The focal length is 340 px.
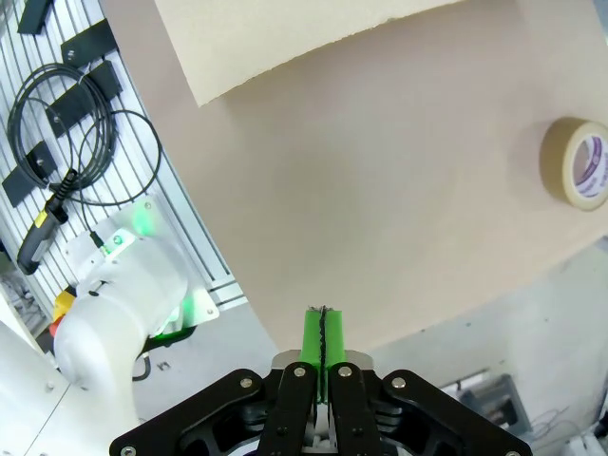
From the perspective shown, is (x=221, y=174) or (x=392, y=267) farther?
(x=392, y=267)

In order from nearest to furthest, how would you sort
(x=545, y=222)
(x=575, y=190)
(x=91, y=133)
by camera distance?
(x=575, y=190)
(x=545, y=222)
(x=91, y=133)

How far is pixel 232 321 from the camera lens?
147.8 cm

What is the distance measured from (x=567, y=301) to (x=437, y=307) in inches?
65.89

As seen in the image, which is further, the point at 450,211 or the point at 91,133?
the point at 91,133

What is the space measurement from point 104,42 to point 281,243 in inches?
16.81

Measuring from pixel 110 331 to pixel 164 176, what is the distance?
26.0 centimetres

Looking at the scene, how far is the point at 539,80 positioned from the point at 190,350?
166.3cm

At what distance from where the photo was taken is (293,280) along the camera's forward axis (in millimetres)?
410

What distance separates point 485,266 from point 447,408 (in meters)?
0.375

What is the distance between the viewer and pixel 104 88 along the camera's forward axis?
0.441 meters

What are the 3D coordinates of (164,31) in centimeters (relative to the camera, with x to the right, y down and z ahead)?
(-15.4, -21.8, 30.1)

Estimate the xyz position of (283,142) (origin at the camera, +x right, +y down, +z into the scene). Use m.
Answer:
(-0.027, -0.098, 0.351)

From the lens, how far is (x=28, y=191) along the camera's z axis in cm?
49.4

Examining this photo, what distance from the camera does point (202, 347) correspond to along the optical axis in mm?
1534

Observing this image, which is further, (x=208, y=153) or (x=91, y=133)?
(x=91, y=133)

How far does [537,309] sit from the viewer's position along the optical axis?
1.514m

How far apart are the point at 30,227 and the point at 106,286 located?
0.267m

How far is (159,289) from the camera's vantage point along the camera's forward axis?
472 millimetres

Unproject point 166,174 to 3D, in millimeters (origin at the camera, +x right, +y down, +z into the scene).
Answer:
(-225, -97, 508)

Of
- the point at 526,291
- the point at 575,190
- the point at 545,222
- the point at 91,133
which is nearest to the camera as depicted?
the point at 575,190

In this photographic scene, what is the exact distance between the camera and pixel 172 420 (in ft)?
0.257

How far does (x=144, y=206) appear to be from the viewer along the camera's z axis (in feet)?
1.708
